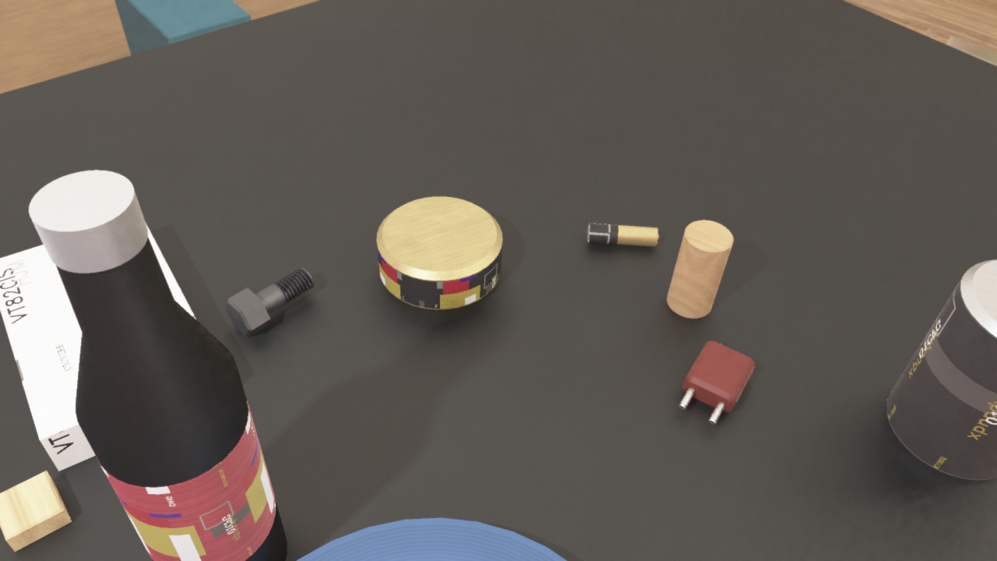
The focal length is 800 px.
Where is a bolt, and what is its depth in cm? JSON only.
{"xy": [266, 301], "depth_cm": 51.2}
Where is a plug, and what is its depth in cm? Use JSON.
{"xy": [717, 379], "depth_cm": 48.4}
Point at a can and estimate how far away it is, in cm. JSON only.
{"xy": [439, 252], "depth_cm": 52.7}
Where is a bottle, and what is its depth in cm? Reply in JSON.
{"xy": [156, 385], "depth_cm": 28.3}
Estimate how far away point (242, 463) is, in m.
0.332
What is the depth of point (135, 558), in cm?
40.6
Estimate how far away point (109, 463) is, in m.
0.301
